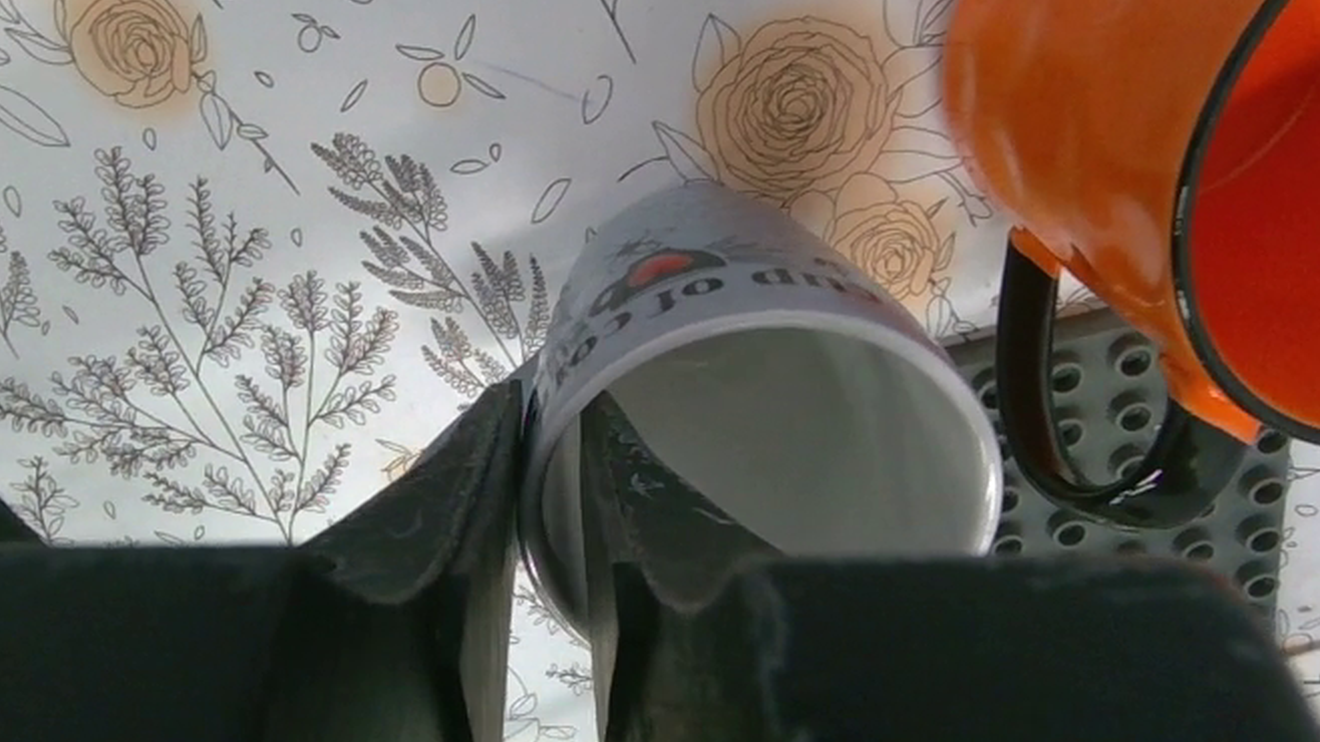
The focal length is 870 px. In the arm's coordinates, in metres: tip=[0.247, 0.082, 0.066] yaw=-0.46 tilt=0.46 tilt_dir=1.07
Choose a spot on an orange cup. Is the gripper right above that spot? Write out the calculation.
Orange cup: pixel (1174, 69)
Where the gripper would land: (549, 402)
Gap right in the picture ≈ 0.078 m
Gap up in the picture ≈ 0.061 m
Picture right, in the arm's axes = (cos(yaw), sin(yaw)) = (cos(-0.46), sin(-0.46)) = (0.896, -0.444)
Picture up, in the arm's axes = (-sin(yaw), cos(yaw)) = (0.444, 0.896)
Move = gap right * picture right + gap up * picture up = 0.078 * (0.896, -0.444) + 0.061 * (0.444, 0.896) = (0.097, 0.020) m
Target = tip + move = (0.247, 0.082) + (0.097, 0.020) = (0.344, 0.102) m
Length of the move = sqrt(0.097^2 + 0.020^2) = 0.099 m
Lined up (within 0.02 m)? 0.099 >= 0.02, so no
